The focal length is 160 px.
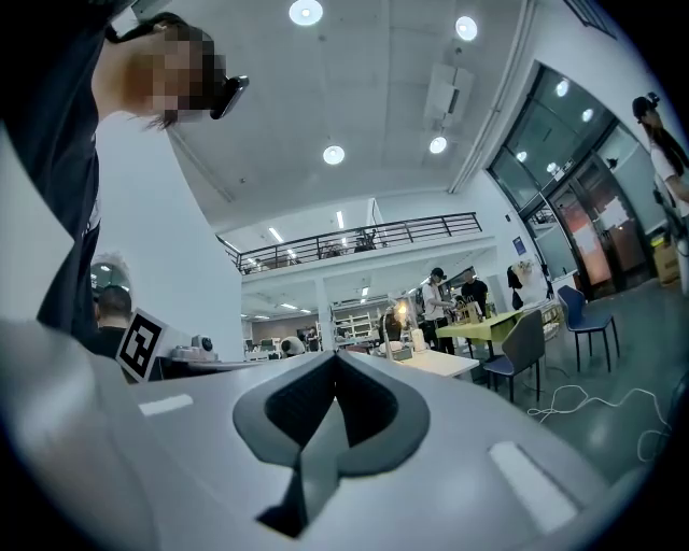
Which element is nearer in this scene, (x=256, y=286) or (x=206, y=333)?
(x=206, y=333)

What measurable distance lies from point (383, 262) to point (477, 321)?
100.29 inches

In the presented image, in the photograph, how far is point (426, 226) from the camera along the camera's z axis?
4.419 m

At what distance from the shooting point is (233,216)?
4.937 metres

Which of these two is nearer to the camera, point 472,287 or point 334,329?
point 472,287

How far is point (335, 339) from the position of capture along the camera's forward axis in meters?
3.570

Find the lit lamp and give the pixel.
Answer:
(398, 314)

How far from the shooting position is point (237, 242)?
21.270 ft

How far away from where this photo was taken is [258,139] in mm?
3450

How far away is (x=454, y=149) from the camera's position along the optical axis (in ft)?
12.508

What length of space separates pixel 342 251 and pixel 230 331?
3.340 metres

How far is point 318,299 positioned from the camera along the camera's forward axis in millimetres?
3742

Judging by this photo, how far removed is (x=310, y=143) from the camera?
3.884 meters

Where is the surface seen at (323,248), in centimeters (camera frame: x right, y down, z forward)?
(-46.9, -64.4, 443.9)

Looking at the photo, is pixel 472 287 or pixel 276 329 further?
pixel 276 329

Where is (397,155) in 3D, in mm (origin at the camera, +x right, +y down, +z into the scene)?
(1841, -3732, 4443)

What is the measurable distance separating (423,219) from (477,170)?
2479 mm

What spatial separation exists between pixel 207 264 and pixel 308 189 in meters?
4.196
